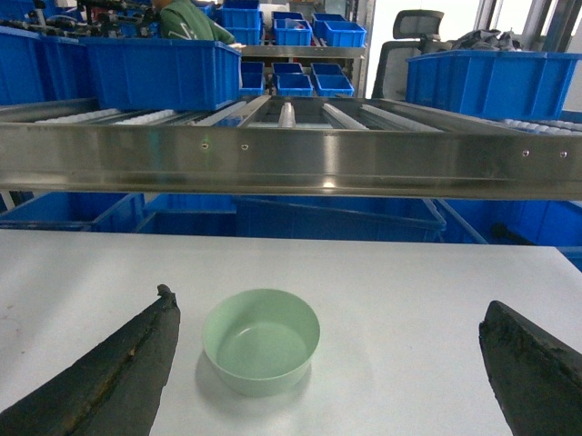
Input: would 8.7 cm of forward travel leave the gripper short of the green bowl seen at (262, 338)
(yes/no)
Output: Yes
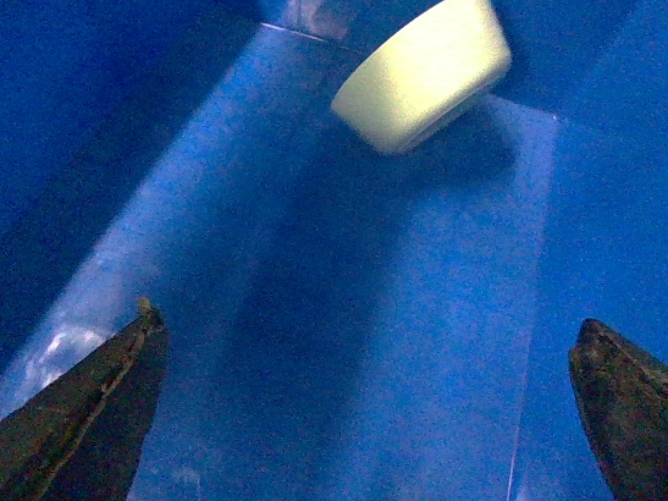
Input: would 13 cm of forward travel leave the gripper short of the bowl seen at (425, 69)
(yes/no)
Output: Yes
